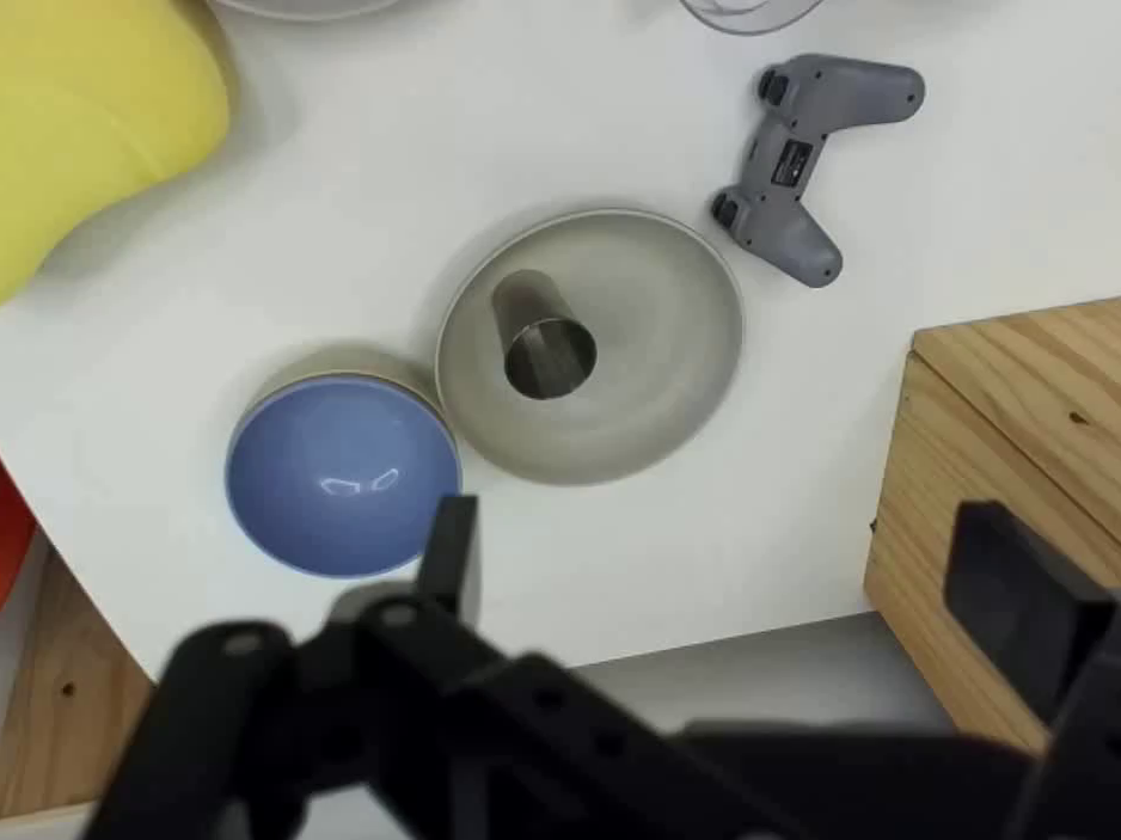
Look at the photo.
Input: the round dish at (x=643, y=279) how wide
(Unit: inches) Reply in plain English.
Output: Roughly 8.6 in.
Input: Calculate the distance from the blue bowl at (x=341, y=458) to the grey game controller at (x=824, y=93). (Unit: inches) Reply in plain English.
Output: ~15.8 in
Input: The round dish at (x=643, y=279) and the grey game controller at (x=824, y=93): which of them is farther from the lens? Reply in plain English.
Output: The round dish, I'd say.
